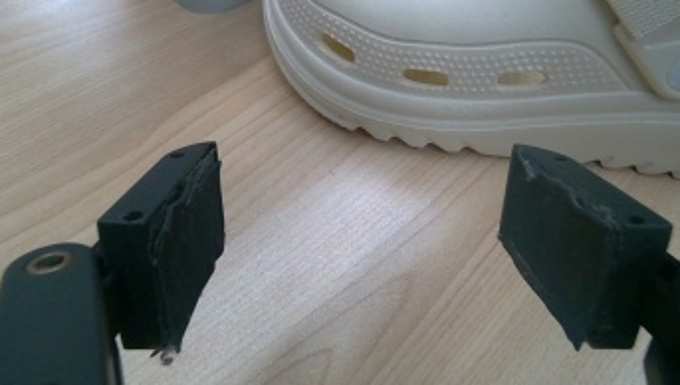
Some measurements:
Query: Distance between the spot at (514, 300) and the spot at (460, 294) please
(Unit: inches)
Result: About 0.8 inches, straight-line.
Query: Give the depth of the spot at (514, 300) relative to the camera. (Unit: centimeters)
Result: Depth: 15.9 centimeters.
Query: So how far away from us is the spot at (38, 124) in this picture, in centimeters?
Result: It's 19.6 centimeters away.
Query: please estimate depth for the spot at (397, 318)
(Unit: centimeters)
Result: Estimated at 15.4 centimeters.
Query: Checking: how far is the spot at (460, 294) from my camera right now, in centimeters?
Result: That's 15.9 centimeters.
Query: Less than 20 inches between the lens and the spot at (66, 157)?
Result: Yes.
